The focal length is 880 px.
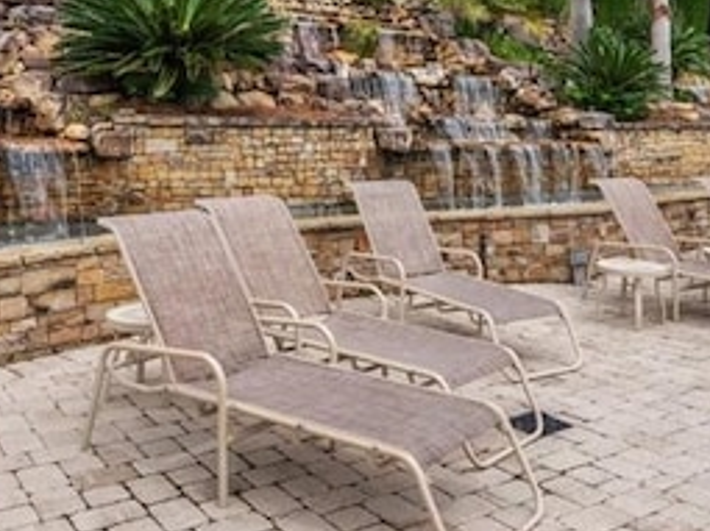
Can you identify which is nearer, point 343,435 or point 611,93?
point 343,435

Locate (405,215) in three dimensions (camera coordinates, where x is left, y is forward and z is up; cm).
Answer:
(-31, 535, 32)

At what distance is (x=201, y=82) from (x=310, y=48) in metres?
3.58

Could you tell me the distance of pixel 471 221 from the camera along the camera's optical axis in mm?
6660

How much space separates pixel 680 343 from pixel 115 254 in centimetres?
341

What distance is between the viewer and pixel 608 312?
615cm

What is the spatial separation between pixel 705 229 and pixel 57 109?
19.9 feet

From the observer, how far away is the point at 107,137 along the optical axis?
7.46 meters

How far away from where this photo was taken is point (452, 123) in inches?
409

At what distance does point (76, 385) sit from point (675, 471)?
2.80 metres

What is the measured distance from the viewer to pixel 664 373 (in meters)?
4.73

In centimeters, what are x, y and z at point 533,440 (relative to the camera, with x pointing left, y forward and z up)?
(-72, 360, -68)

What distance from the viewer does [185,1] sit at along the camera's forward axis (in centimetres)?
829

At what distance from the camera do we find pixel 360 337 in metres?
3.86

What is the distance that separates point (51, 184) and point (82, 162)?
333 mm

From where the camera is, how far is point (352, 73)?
11051 mm

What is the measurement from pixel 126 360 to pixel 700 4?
1628cm

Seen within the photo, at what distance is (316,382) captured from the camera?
3342 mm

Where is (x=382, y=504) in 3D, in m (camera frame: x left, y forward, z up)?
(-0.11, 3.22, -0.82)

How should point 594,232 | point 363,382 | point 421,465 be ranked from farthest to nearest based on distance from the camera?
1. point 594,232
2. point 363,382
3. point 421,465

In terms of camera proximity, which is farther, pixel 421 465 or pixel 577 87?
pixel 577 87

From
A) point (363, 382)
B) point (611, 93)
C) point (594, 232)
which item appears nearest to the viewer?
point (363, 382)

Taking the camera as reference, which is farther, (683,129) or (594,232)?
(683,129)
